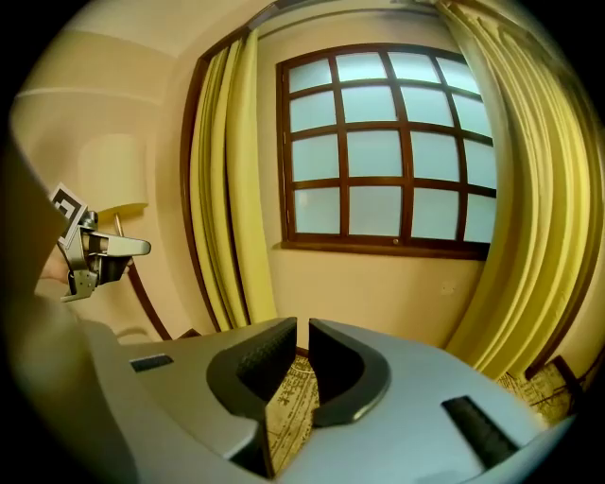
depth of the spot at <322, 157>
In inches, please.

Approximately 23.4 in.

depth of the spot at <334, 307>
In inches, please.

Approximately 29.8 in.

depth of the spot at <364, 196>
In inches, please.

Approximately 22.8 in.

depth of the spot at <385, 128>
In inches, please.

Approximately 18.1 in.

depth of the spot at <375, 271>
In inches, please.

Approximately 24.6 in.

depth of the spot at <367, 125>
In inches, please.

Approximately 19.0 in.

